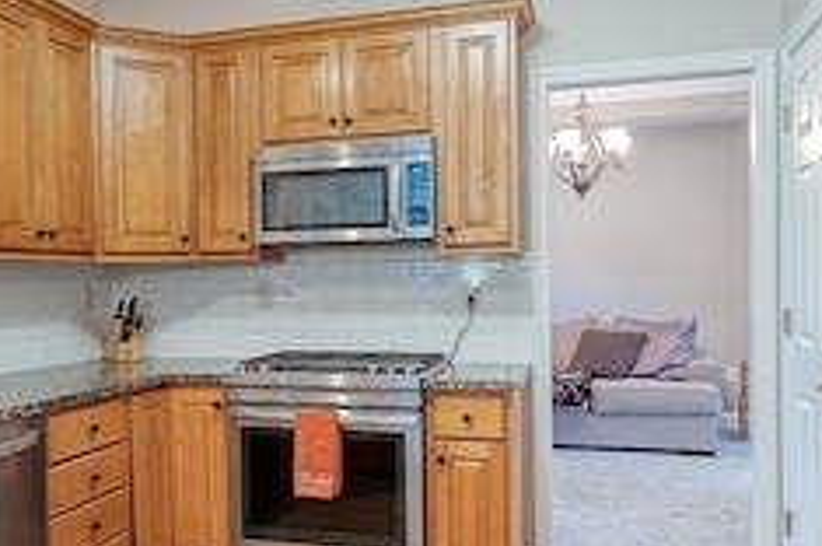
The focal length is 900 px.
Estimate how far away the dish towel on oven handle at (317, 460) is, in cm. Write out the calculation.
Endpoints: (317, 408), (317, 500)
Real size ~ 32.6 cm
Apparent size = 500 - 408 = 92 px
Distance = focal length * real size / apparent size = 900 * 32.6 / 92 = 318.9 cm
